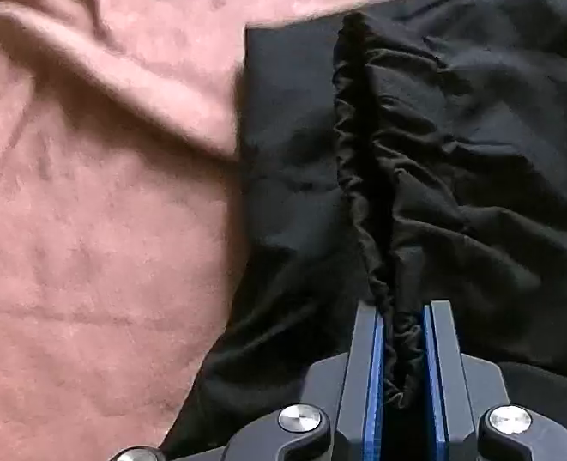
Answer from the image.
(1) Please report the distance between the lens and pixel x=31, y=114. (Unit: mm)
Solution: 245 millimetres
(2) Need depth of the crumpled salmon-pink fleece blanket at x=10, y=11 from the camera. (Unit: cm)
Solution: 27.7 centimetres
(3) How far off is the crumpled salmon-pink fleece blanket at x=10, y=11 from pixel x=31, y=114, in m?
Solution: 0.091 metres
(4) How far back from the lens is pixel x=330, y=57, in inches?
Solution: 8.7 inches
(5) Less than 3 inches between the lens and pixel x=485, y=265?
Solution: no
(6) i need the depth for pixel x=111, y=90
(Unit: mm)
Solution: 235 millimetres
